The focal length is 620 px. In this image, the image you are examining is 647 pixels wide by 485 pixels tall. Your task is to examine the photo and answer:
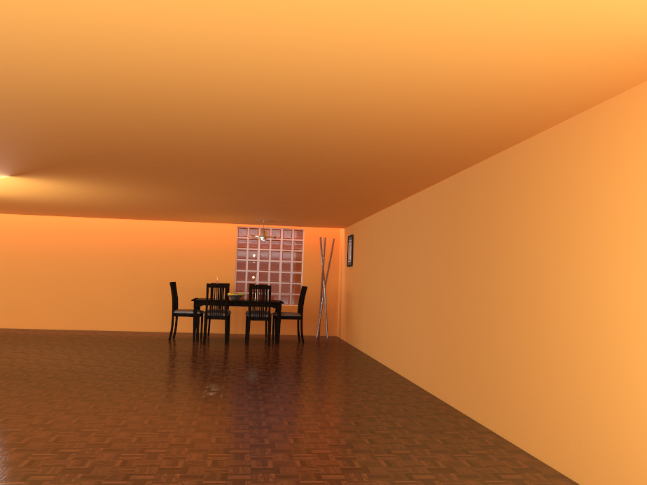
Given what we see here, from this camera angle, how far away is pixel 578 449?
2.85 metres

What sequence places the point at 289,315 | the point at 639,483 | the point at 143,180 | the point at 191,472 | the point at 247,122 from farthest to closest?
the point at 289,315 → the point at 143,180 → the point at 247,122 → the point at 191,472 → the point at 639,483

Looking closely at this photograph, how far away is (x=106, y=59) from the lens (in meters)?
2.40

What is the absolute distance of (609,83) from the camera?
99.3 inches

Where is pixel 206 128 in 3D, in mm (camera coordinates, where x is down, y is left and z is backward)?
(-639, 657, -3471)

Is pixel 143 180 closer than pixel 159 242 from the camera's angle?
Yes

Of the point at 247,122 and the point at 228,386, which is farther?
the point at 228,386

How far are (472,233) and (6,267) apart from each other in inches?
309

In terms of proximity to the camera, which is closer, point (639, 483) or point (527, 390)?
point (639, 483)

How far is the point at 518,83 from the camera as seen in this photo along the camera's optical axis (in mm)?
2553

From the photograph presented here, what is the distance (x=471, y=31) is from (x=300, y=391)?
11.5 feet

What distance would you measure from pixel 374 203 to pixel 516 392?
3307 mm

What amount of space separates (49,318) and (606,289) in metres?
8.75

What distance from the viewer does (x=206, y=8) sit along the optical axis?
193 centimetres

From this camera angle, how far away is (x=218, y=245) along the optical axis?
32.4 feet

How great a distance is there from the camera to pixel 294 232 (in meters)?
10.1

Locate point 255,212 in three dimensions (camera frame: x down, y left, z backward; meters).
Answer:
(-0.38, 0.85, -7.77)

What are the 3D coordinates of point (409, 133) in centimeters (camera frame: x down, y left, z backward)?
(-60, -48, -345)

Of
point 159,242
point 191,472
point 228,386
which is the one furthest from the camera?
point 159,242

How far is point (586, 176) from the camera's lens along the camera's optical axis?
9.45 feet

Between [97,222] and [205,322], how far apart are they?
281 centimetres

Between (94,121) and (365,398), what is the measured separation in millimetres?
2773

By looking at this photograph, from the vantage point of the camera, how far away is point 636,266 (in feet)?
8.16
